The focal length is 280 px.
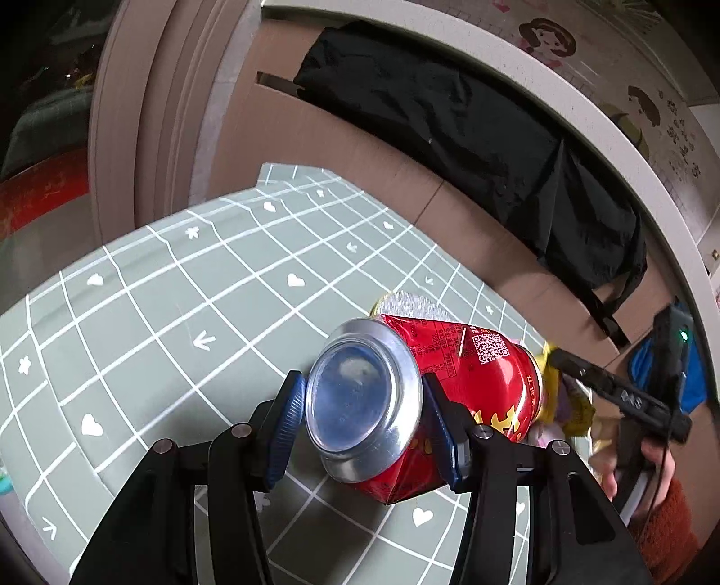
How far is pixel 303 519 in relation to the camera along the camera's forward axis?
11.4 centimetres

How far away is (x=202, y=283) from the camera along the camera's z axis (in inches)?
7.23

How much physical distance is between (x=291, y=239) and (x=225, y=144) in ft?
1.482

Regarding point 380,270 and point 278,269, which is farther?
point 380,270

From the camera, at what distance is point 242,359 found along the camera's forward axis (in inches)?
6.44

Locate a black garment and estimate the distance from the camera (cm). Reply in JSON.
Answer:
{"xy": [472, 135], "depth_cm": 29.9}

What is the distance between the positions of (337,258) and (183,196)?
1.734ft

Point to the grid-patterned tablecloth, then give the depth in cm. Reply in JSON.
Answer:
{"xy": [180, 292], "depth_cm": 17.0}

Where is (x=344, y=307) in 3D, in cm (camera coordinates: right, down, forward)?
(-1.4, 0.3, 23.7)

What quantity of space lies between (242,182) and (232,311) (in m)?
0.474

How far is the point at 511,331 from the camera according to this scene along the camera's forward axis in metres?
0.350

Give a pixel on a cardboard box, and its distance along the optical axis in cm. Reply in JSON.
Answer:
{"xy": [360, 148], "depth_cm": 39.5}

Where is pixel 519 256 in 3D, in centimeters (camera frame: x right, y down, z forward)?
(23.9, -7.0, 36.2)

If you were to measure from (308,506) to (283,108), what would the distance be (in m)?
0.572

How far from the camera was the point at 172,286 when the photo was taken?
168 millimetres

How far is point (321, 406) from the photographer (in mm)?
103

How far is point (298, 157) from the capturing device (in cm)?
44.8

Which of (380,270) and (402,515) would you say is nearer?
(402,515)

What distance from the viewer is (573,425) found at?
0.801 ft

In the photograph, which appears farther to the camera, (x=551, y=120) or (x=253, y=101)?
(x=253, y=101)
